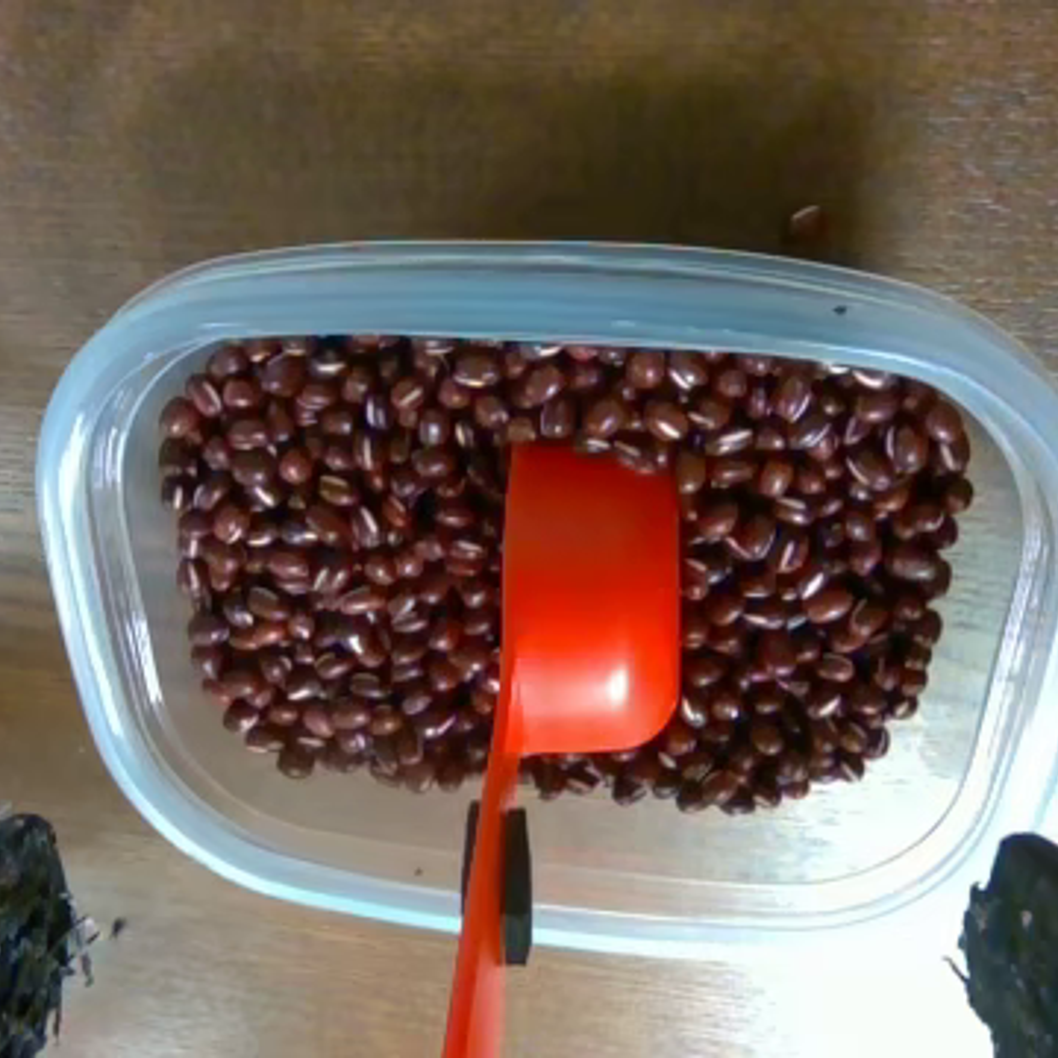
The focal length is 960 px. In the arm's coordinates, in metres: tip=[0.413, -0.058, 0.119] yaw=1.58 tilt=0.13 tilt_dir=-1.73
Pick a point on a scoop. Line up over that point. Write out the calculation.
Scoop: at (589, 533)
Where the gripper would land: (585, 594)
Error right in the picture: about -0.001 m
Error up in the picture: about 0.007 m
Picture right, in the arm's axes = (cos(yaw), sin(yaw)) = (cos(1.58), sin(1.58)) = (-0.009, 1.000)
Picture up, in the arm's axes = (-sin(yaw), cos(yaw)) = (-1.000, -0.009)
Move = error right * picture right + error up * picture up = -0.001 * (-0.009, 1.000) + 0.007 * (-1.000, -0.009) = (-0.007, -0.001) m
Goal = tip + move = (0.413, -0.058) + (-0.007, -0.001) = (0.406, -0.059) m
Length of the move = sqrt((-0.007)^2 + (-0.001)^2) = 0.007 m
Lined up before the move (within 0.02 m)? 0.007 < 0.02, so yes
